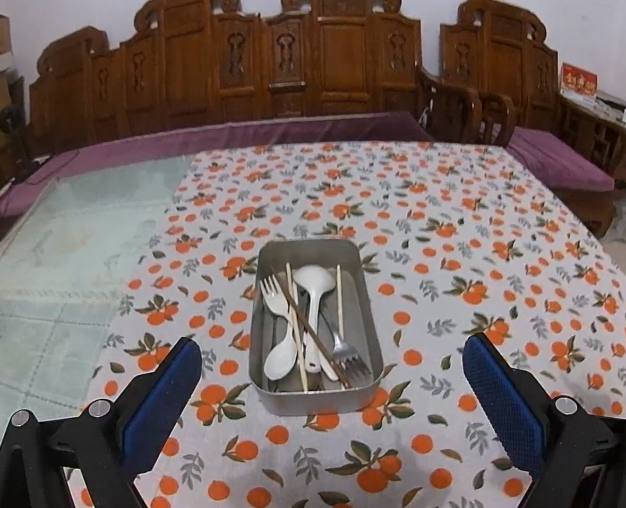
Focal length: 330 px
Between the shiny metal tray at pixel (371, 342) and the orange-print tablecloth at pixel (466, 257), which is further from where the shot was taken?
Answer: It's the orange-print tablecloth.
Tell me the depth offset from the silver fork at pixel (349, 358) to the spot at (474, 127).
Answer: The spot at (474, 127) sits 19.4 in further back.
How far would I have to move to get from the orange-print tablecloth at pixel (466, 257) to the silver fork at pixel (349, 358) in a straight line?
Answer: They're about 9.9 in apart.
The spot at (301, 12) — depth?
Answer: About 44.4 in.
